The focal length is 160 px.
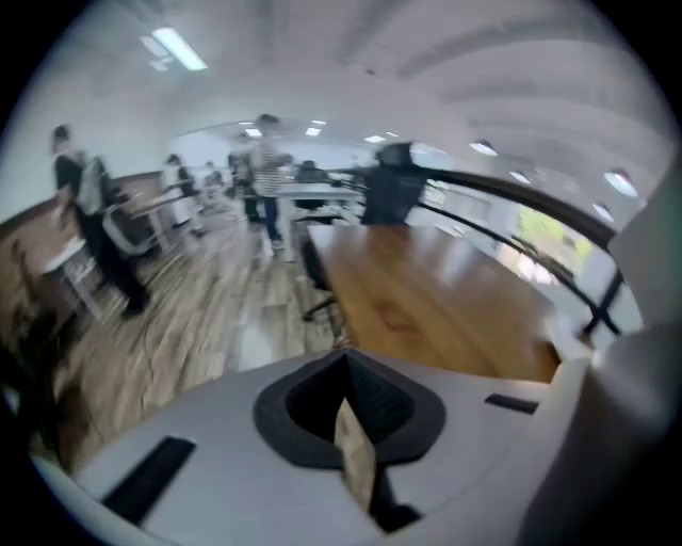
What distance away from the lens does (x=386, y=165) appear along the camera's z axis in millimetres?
899

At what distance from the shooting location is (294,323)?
3.252ft

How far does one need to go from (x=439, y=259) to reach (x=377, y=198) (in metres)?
0.706

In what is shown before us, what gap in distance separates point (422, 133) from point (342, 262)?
4928 millimetres

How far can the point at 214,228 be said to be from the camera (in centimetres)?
210.8

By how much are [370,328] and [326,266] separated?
0.161 m

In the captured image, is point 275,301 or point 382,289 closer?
point 382,289

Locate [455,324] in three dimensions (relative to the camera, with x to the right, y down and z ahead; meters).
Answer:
(0.187, 0.087, 0.226)

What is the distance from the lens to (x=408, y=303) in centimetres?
25.8

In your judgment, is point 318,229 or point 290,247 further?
point 290,247

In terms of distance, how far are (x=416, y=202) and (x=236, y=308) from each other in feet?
4.304

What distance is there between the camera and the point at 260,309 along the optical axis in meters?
1.039

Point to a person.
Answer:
[84,203]

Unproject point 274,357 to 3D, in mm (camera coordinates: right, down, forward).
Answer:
(-365, 463, 774)

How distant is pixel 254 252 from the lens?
1.667 meters

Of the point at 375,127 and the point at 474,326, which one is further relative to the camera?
the point at 375,127

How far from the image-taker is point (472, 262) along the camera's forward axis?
483mm

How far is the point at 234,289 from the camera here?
1153 millimetres
